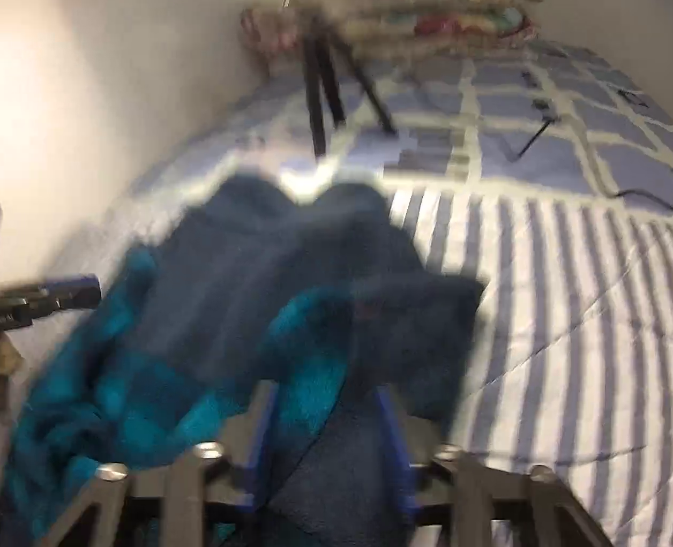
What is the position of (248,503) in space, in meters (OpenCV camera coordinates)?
(-0.020, 0.052, 0.060)

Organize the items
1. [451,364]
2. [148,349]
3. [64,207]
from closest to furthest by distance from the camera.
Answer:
[451,364] < [148,349] < [64,207]

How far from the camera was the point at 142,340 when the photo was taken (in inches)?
7.68

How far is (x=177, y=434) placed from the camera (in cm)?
13.8

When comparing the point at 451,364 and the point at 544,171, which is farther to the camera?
the point at 544,171

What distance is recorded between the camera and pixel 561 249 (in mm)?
184

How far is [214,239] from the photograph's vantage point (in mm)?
242

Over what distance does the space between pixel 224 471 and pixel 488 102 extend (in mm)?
496

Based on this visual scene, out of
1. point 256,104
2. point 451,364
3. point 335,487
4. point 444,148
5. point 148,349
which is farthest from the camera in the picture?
point 256,104

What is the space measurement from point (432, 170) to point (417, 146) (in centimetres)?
5.6

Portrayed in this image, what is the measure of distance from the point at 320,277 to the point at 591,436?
0.553 feet

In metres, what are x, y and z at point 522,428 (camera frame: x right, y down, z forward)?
(0.088, 0.070, 0.124)

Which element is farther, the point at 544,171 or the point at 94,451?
the point at 544,171

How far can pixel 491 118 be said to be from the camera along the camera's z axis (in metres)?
0.348

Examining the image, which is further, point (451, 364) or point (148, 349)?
point (148, 349)

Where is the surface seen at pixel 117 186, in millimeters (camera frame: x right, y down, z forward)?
(-438, -187, 544)

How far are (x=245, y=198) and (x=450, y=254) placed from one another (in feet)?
0.550

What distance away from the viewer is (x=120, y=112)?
50.9 cm

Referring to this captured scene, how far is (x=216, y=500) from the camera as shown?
5.9cm

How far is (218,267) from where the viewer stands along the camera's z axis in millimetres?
219

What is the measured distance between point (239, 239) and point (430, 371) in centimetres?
16.3

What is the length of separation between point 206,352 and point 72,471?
0.119 metres

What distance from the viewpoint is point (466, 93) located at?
0.420 m
